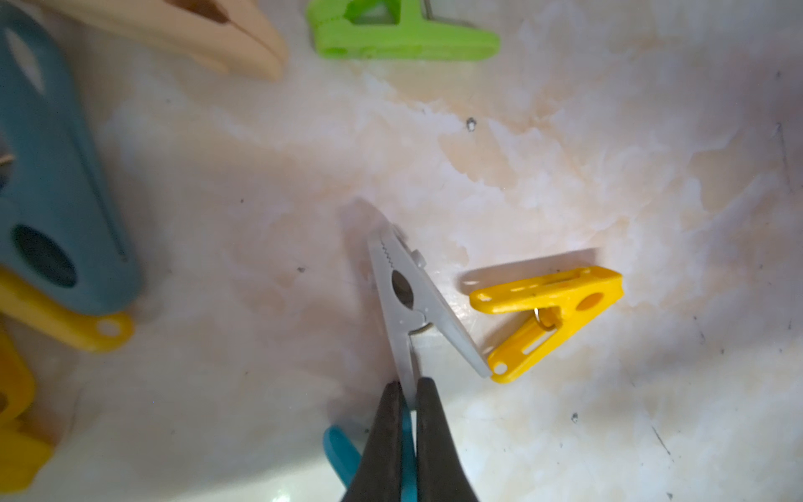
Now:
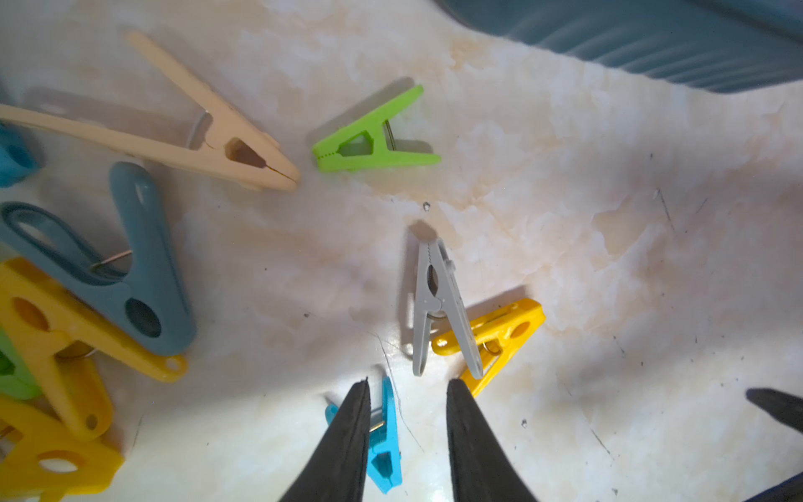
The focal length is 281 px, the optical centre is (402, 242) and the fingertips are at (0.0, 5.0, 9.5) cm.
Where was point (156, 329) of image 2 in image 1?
[70, 275]
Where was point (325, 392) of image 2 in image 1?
[328, 373]
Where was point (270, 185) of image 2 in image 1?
[239, 57]
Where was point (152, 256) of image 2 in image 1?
[49, 160]
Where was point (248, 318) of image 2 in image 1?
[219, 269]
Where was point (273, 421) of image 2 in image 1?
[258, 405]
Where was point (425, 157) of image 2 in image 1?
[477, 36]
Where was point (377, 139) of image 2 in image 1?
[405, 2]
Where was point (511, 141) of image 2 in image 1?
[595, 35]
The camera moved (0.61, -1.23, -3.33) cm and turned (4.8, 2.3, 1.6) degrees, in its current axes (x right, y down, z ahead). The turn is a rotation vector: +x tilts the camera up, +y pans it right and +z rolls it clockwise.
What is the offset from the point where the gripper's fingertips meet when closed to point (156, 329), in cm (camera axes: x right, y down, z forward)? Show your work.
Same point in image 1: (70, 275)
Lens distortion: small
Corrected for the turn = (70, 275) rotated by (-4.8, -2.3, -1.6) degrees = (38, 312)
Disparity in x = 38 - 156 = -118 px
Pixels from centre = 38 - 402 = -364 px
Depth = (focal length · move right - pixels from centre · move ahead) / disparity = (281 · 0.61 - (-364) · (-3.33)) / (-118) = (171.41 - 1212.12) / (-118) = -1040.71 / (-118) = 8.8 cm
Right of the camera ≈ -7.8 cm
Down from the camera ≈ 2.6 cm
From the fingertips = (right, down, depth) - fingertips = (-7.8, 2.6, 8.8) - (0.0, 5.0, 9.5) = (-7.8, -2.4, -0.7) cm
Between the fingers? no
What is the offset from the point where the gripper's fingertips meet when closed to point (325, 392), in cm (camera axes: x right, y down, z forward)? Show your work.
Same point in image 1: (328, 373)
Lens distortion: small, but non-square pixels can throw off triangulation
Depth by eye ≈ 11.8 cm
Right of the camera ≈ -3.2 cm
Down from the camera ≈ 5.9 cm
From the fingertips = (right, down, depth) - fingertips = (-3.2, 5.9, 11.8) - (0.0, 5.0, 9.5) = (-3.2, 0.9, 2.3) cm
Between the fingers? no
